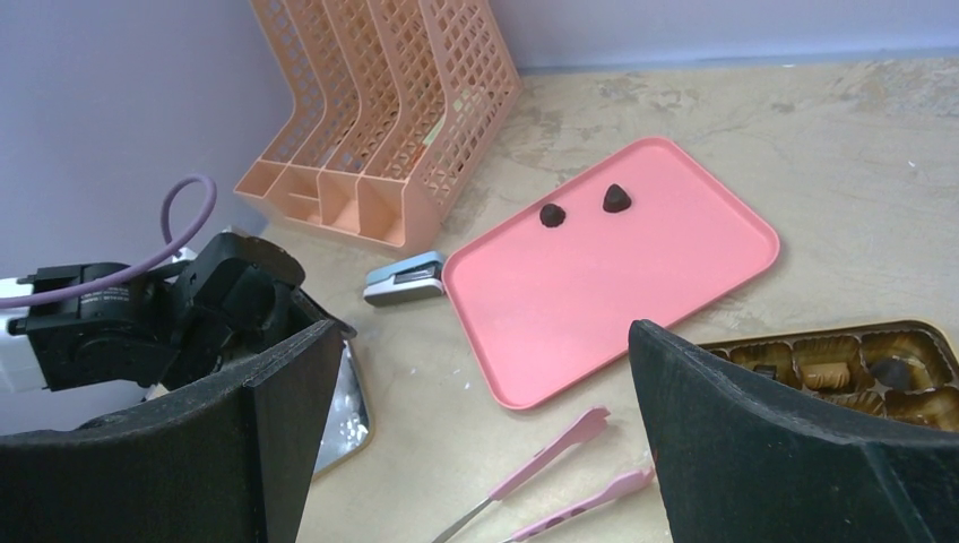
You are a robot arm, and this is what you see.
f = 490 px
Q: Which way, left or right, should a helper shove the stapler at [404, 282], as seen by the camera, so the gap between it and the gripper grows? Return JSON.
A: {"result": "left"}
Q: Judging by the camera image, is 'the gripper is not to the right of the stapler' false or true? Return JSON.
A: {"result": "false"}
